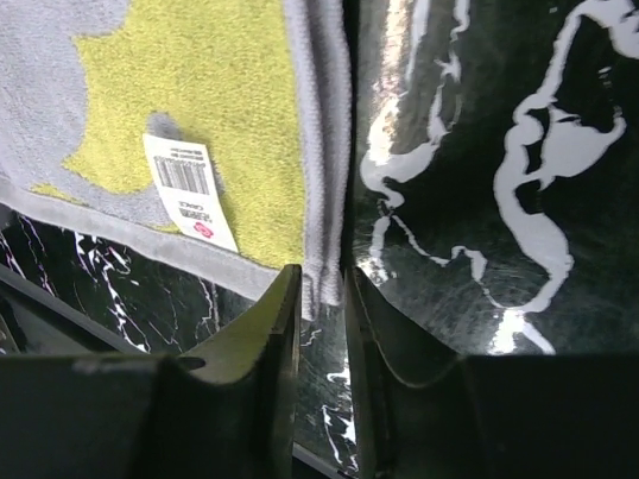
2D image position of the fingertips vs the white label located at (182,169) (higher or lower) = Lower.
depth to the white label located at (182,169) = 16.8 cm.
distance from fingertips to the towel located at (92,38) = 11.9 cm.
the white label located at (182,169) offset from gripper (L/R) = 5.1 cm to the left.
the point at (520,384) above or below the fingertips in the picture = Below.
